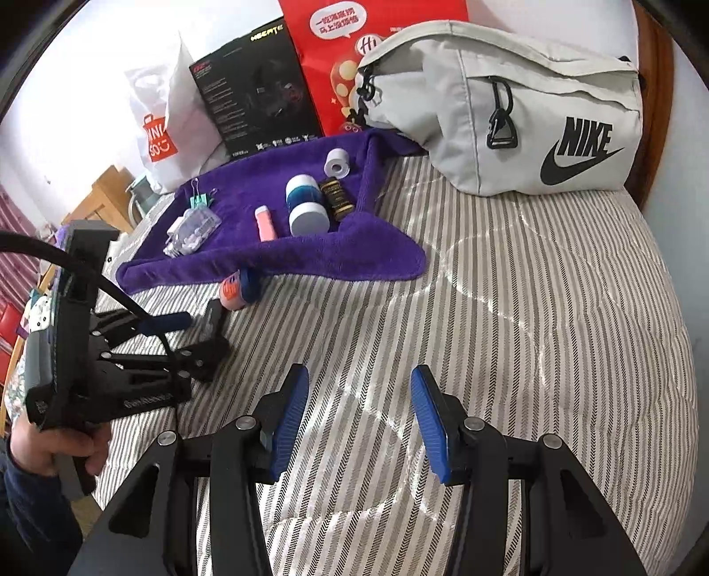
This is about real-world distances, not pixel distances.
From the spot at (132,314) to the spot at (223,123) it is 39.2 cm.
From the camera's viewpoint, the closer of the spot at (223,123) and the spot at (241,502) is the spot at (241,502).
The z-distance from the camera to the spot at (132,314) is 18.2 cm.
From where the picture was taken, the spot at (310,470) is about 14.3 cm away.
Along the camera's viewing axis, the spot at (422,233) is 23.4 cm out.
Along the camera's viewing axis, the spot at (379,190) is 26.9 cm out.
